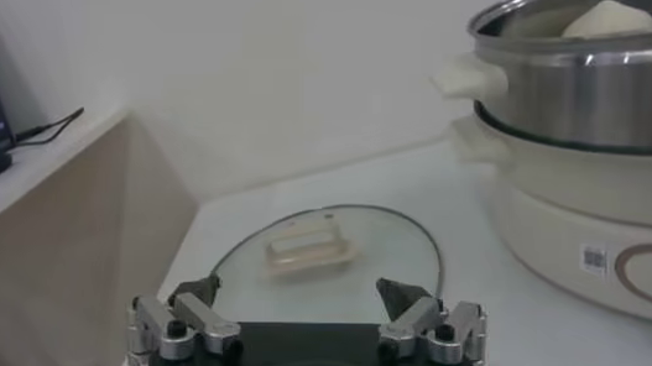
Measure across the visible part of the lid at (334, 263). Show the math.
True size ≈ 27.8 cm
Endpoints: (219, 263), (441, 263)
Size in pixels = 441 - 219 = 222 px
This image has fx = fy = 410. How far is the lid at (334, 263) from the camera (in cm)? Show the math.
Distance from the camera = focal length · true size / size in pixels = 410 · 27.8 / 222 = 51.3 cm
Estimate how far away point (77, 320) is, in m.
0.921
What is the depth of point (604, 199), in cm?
27.8
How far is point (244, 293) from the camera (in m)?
0.483
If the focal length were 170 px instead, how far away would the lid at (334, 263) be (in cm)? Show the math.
Distance from the camera = focal length · true size / size in pixels = 170 · 27.8 / 222 = 21.3 cm
